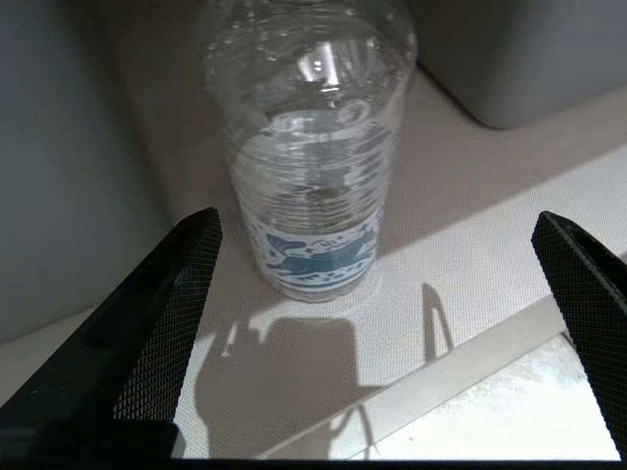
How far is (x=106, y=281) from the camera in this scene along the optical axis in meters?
0.265

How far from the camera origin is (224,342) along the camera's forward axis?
257mm

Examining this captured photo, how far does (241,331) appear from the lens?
0.853 ft

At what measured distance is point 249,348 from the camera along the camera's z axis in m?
0.253

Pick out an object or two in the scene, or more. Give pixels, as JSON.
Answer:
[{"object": "bottle", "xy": [316, 162]}]
